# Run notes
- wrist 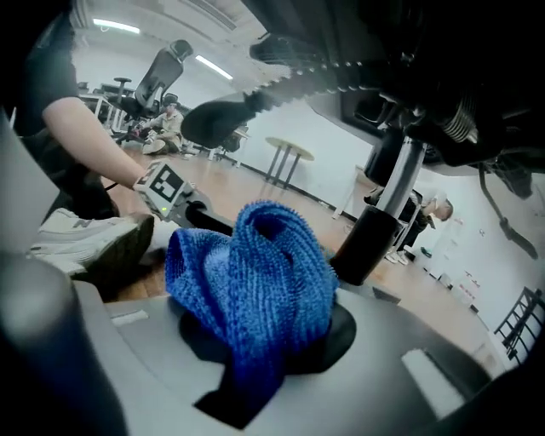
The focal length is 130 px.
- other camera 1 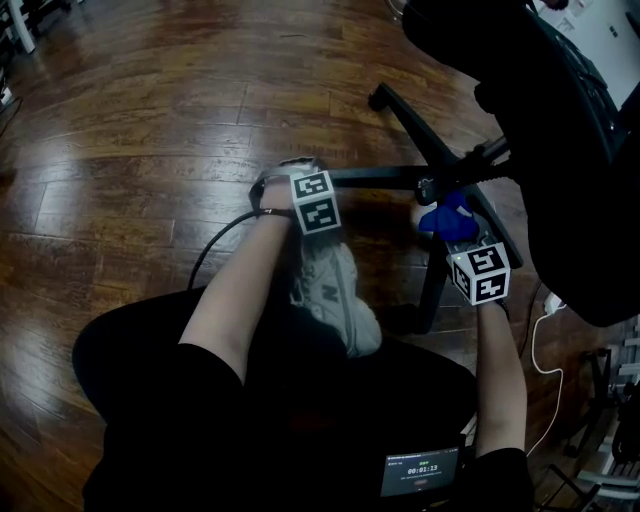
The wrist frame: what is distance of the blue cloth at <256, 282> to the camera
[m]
0.06 meters
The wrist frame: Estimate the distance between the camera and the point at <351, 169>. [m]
2.23 meters
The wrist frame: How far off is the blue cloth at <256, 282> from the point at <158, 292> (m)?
0.24 meters
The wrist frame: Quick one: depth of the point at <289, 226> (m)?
0.07 meters
